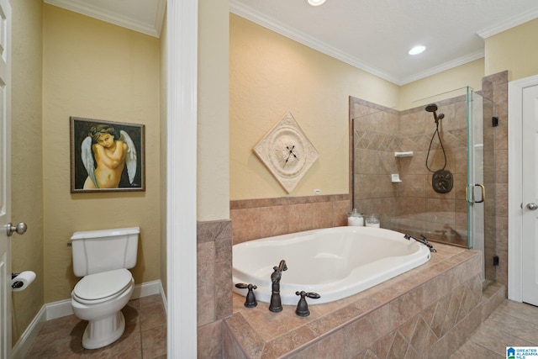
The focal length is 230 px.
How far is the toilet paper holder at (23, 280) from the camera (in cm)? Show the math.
Endpoints: (11, 277), (35, 277)
Real span ≈ 11.9 cm
Span in pixels = 35 − 11 = 24 px
Distance = focal length × real span / span in pixels = 230 × 11.9 / 24 = 114.0 cm
